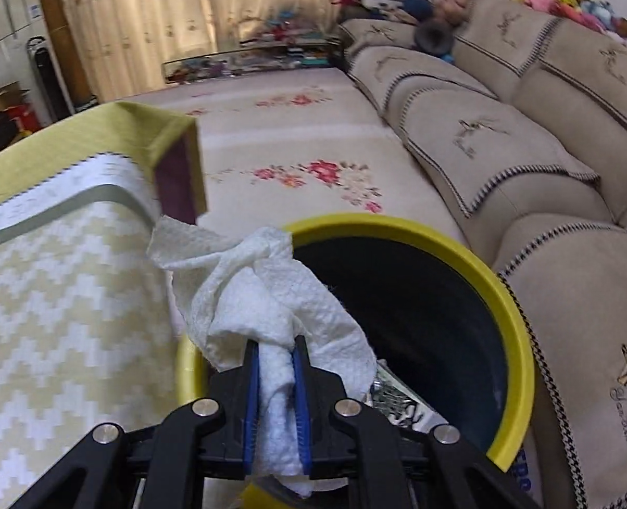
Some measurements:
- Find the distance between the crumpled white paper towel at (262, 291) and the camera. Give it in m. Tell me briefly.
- Along the camera's viewing axis, the crumpled white paper towel at (262, 291) is 0.127 metres out.
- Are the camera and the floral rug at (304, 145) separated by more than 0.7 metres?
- yes
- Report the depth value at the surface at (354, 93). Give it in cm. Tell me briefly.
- The surface at (354, 93) sits 166.0 centimetres from the camera.
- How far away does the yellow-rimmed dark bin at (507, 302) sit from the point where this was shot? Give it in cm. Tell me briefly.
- The yellow-rimmed dark bin at (507, 302) sits 20.0 centimetres from the camera.
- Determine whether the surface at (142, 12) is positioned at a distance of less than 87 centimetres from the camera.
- no
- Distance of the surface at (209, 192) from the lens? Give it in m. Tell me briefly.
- Measured from the camera, the surface at (209, 192) is 1.027 metres away.
